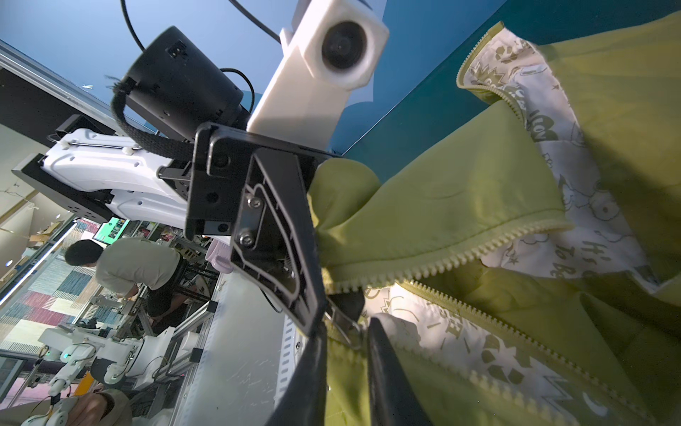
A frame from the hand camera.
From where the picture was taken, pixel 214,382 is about 20.6 inches away.
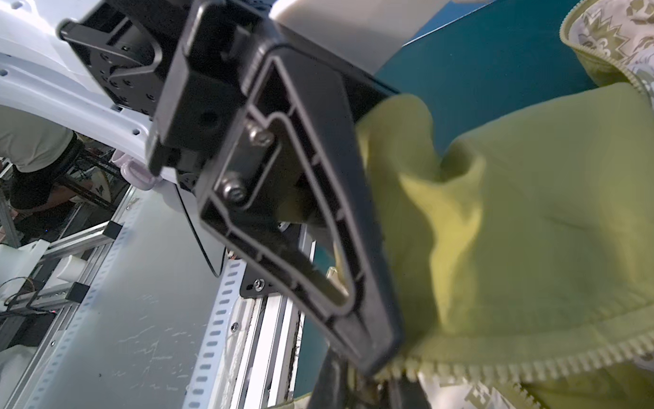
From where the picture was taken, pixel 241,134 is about 3.9 inches away.
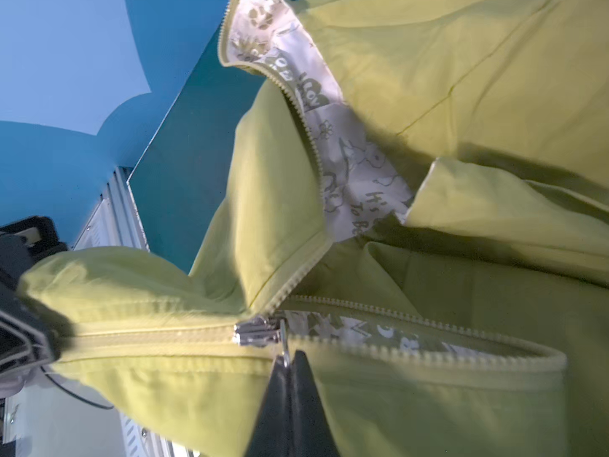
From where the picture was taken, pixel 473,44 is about 6.3 inches away.
